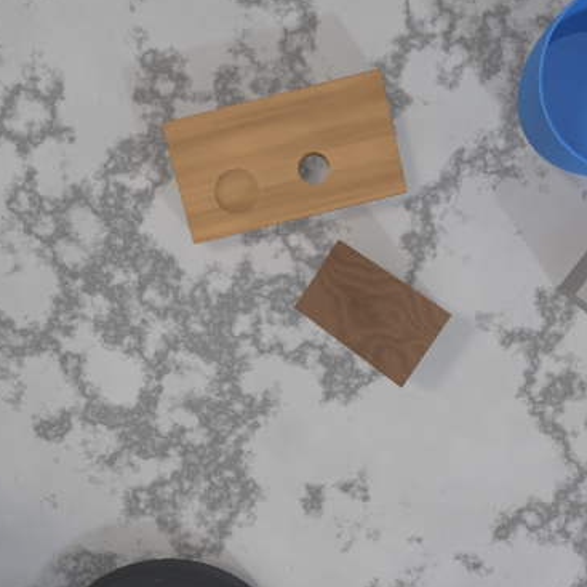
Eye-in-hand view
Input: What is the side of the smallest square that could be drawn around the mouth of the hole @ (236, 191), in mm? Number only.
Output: 22
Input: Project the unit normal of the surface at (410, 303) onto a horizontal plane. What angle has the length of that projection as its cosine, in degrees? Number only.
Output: 60
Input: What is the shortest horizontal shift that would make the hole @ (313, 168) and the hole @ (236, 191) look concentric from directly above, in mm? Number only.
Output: 39
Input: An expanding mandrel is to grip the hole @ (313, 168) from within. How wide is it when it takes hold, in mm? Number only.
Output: 15
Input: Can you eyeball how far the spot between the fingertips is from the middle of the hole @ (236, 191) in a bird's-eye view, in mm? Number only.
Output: 89
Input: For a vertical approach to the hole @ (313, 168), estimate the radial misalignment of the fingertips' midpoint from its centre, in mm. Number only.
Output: 86
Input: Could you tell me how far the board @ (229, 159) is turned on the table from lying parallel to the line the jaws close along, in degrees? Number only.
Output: 13
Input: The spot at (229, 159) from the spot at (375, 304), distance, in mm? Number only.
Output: 100
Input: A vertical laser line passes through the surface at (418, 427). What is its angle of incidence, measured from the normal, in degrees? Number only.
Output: 0
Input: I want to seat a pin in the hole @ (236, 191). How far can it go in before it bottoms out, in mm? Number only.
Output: 4
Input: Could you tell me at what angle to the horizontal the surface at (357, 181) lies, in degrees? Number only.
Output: 0
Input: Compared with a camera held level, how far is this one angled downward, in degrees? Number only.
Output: 84
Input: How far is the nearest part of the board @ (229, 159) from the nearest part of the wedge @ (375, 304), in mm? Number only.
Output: 15
